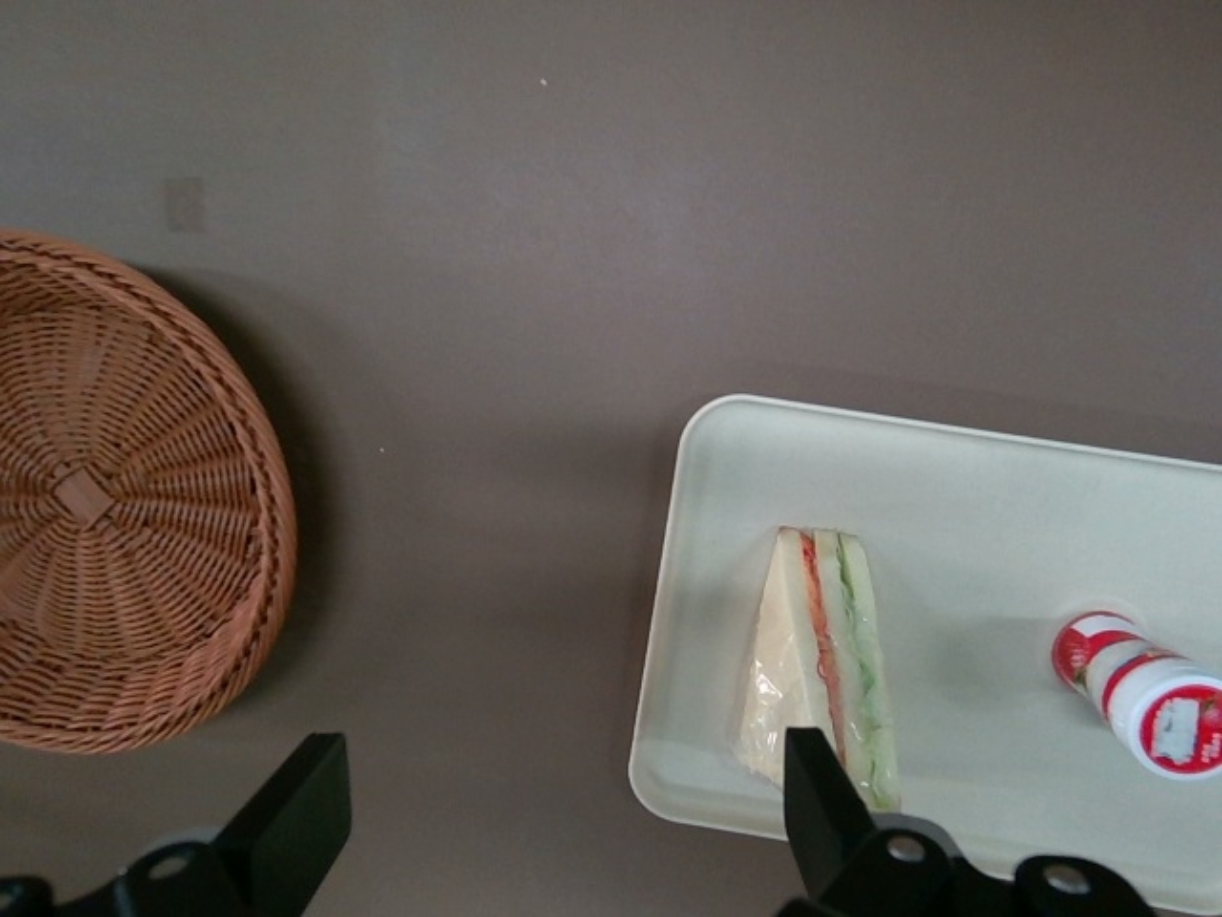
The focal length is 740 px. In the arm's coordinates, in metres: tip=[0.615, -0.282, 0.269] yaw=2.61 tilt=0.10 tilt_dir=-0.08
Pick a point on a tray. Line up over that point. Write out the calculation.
Tray: pixel (955, 516)
Going straight down, the gripper lands at: (634, 463)
Error right in the image ≈ 0.179 m
Error up in the image ≈ -0.030 m
Image right, in the arm's axes = (cos(yaw), sin(yaw)) = (cos(2.61), sin(2.61)) = (-0.862, 0.507)
Image up, in the arm's axes = (-sin(yaw), cos(yaw)) = (-0.507, -0.862)
Move = error right · image right + error up · image up = 0.179 · (-0.862, 0.507) + (-0.030) · (-0.507, -0.862) = (-0.139, 0.117) m
Target = tip + move = (0.615, -0.282) + (-0.139, 0.117) = (0.476, -0.165) m
Distance to move = √((-0.139)² + 0.117²) = 0.182 m
Lined up to begin with (within 0.02 m)? 0.182 ≥ 0.02, so no
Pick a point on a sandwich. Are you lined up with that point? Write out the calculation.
Sandwich: pixel (820, 650)
Going straight down, the gripper lands at: (634, 463)
Error right in the image ≈ 0.096 m
Error up in the image ≈ -0.083 m
Image right, in the arm's axes = (cos(yaw), sin(yaw)) = (cos(2.61), sin(2.61)) = (-0.862, 0.507)
Image up, in the arm's axes = (-sin(yaw), cos(yaw)) = (-0.507, -0.862)
Move = error right · image right + error up · image up = 0.096 · (-0.862, 0.507) + (-0.083) · (-0.507, -0.862) = (-0.041, 0.120) m
Target = tip + move = (0.615, -0.282) + (-0.041, 0.120) = (0.574, -0.162) m
Distance to move = √((-0.041)² + 0.120²) = 0.127 m
Lined up (within 0.02 m)? 0.127 ≥ 0.02, so no
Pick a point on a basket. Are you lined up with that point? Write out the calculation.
Basket: pixel (117, 495)
Going straight down, the gripper lands at: (634, 463)
Error right in the image ≈ -0.308 m
Error up in the image ≈ -0.017 m
Image right, in the arm's axes = (cos(yaw), sin(yaw)) = (cos(2.61), sin(2.61)) = (-0.862, 0.507)
Image up, in the arm's axes = (-sin(yaw), cos(yaw)) = (-0.507, -0.862)
Move = error right · image right + error up · image up = -0.308 · (-0.862, 0.507) + (-0.017) · (-0.507, -0.862) = (0.274, -0.142) m
Target = tip + move = (0.615, -0.282) + (0.274, -0.142) = (0.889, -0.424) m
Distance to move = √(0.274² + (-0.142)²) = 0.309 m
Lined up (within 0.02 m)? 0.309 ≥ 0.02, so no
